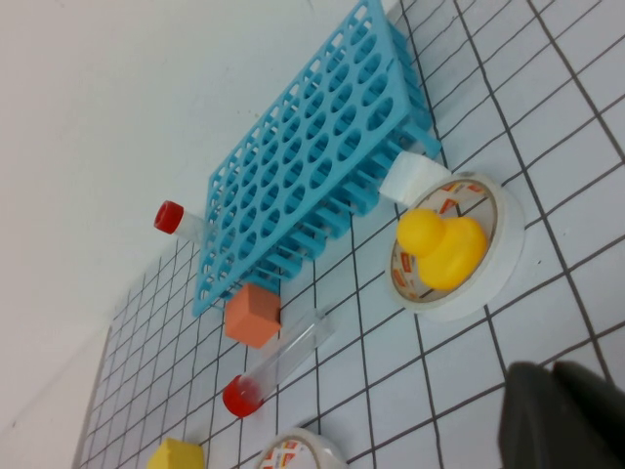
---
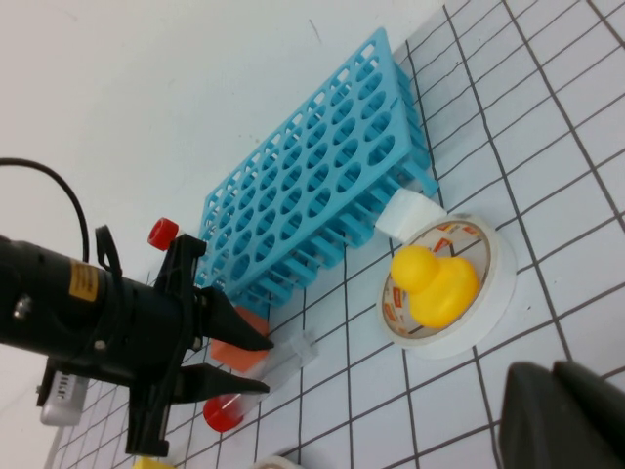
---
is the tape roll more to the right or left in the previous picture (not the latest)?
right
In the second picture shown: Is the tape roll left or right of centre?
right
